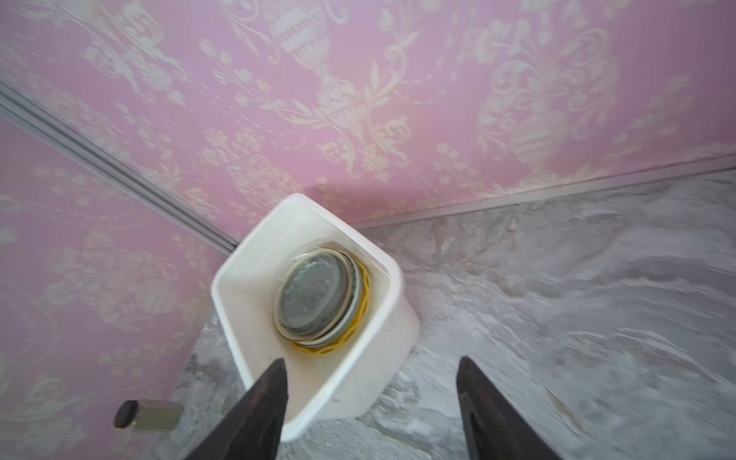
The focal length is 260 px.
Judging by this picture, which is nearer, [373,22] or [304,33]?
[373,22]

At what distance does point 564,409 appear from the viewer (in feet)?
1.049

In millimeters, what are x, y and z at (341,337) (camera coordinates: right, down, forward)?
(-50, 185, 454)

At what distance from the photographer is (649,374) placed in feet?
1.000

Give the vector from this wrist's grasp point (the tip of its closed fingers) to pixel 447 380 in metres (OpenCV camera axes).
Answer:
(0.117, 0.168, 0.293)

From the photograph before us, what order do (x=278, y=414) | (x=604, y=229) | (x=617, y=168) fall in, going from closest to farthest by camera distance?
(x=278, y=414) → (x=604, y=229) → (x=617, y=168)

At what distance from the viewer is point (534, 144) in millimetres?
427

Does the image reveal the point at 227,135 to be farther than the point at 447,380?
Yes

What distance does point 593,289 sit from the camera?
0.370 meters

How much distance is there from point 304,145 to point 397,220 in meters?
0.256

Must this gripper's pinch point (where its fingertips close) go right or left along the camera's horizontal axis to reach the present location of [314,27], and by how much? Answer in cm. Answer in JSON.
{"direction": "left", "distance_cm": 7.3}

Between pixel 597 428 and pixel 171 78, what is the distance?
2.480 ft

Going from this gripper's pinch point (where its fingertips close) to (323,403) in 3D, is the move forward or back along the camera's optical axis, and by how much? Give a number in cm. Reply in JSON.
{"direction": "forward", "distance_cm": 17.7}

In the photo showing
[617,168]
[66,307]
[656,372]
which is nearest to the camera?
[656,372]

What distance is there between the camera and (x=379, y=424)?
39.6 centimetres

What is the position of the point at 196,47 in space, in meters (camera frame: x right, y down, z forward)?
(-0.259, -0.246, 0.384)

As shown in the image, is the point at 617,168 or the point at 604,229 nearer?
the point at 604,229

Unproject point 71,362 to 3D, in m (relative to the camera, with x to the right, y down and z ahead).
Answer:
(-0.616, 0.265, 0.532)

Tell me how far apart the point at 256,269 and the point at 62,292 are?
410 millimetres

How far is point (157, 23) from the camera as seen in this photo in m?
0.365

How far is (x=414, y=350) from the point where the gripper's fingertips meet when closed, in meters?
0.374

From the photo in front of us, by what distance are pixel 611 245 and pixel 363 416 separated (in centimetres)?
45.4

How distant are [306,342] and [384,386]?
0.489 ft

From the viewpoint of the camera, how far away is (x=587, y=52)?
12.53 inches

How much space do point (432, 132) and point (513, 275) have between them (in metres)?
0.259

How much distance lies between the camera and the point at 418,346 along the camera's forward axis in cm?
43.2

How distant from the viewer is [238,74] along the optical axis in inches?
16.02
